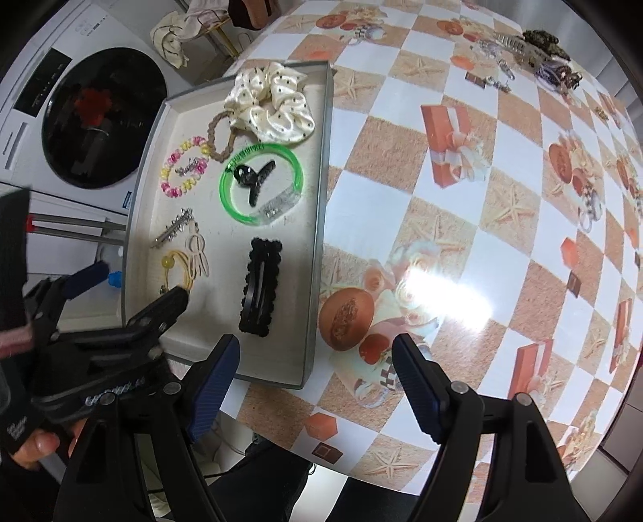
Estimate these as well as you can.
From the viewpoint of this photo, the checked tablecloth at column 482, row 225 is 0.174 m away.
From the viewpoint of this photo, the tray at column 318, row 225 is 0.182 m away.
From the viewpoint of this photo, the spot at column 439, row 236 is 0.183 m away.
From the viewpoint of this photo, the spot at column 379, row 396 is 0.188 m away.
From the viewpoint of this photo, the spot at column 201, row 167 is 0.222 m away.
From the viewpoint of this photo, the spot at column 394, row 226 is 0.192 m away.
